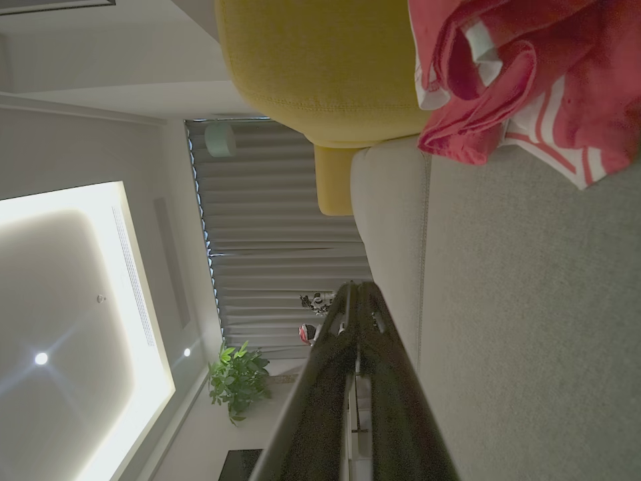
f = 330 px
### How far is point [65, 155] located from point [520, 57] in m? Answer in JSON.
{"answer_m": 3.1}

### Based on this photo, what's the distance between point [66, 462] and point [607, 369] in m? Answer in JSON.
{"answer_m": 3.4}

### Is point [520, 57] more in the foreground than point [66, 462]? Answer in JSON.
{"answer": true}

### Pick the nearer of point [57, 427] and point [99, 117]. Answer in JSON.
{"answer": "point [57, 427]"}

